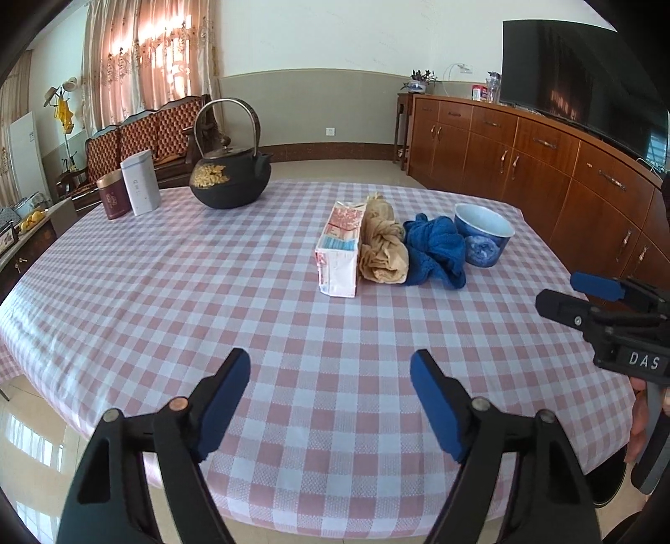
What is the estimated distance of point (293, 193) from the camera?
44.7 cm

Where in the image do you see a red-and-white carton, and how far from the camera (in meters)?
[340, 251], 0.208 meters

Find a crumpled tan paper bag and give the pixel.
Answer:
[383, 247]

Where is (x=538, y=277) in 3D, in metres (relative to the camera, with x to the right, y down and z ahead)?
(0.285, -0.011, 0.259)

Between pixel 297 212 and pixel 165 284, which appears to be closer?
pixel 165 284

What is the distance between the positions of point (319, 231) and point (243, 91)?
242.0 centimetres

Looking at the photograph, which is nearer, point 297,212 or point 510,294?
point 510,294

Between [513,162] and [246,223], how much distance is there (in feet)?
4.162

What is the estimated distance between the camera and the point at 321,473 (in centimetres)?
12.1

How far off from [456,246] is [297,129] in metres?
2.459

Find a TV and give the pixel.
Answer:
[586, 88]

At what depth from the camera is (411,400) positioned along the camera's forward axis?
158 mm

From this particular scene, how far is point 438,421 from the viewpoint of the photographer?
7.7cm

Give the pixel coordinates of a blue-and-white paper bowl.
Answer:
(484,239)

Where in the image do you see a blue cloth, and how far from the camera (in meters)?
[438, 251], 0.245 meters

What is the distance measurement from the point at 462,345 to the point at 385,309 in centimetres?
7.7

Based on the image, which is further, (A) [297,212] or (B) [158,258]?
(A) [297,212]

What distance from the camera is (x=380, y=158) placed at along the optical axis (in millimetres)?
2447

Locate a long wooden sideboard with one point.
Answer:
(565,176)

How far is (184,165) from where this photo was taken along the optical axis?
1564 mm

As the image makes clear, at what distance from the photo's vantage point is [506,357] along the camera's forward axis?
177 millimetres

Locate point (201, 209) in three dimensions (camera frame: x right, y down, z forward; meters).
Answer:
(-0.231, -0.140, 0.413)

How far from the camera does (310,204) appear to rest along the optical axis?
0.406 m
